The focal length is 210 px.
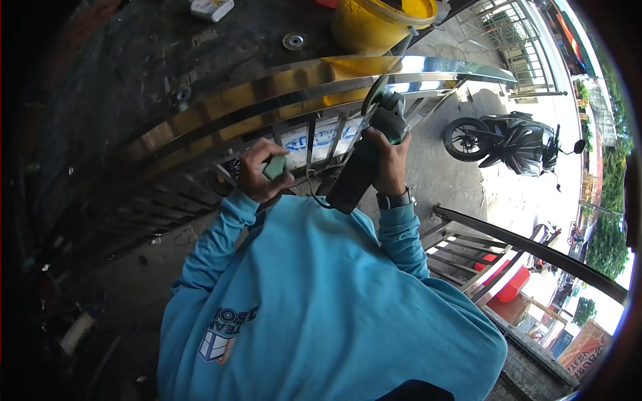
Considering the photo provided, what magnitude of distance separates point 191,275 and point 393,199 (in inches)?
15.49

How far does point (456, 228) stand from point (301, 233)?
6.564ft

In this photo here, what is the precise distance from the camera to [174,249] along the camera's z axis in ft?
4.22

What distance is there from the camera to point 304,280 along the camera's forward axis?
25.8 centimetres

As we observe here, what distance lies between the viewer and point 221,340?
0.571ft

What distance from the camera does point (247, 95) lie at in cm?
229.4

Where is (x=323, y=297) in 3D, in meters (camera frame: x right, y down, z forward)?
(-0.001, 0.115, 0.230)

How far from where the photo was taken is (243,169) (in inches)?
13.83

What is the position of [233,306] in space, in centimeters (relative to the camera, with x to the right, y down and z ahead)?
(-11.9, 13.6, 22.3)

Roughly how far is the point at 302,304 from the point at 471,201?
92.07 inches

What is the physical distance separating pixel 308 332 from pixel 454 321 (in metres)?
0.17

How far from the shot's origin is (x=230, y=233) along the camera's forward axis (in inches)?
13.74

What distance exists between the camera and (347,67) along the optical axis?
59.4cm

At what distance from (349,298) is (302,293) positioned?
0.190 ft

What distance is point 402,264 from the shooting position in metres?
0.38

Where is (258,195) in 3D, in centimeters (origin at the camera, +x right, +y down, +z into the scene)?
(-11.6, -1.0, 34.9)

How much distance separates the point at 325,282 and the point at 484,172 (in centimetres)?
248.6

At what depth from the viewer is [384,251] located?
0.41 metres
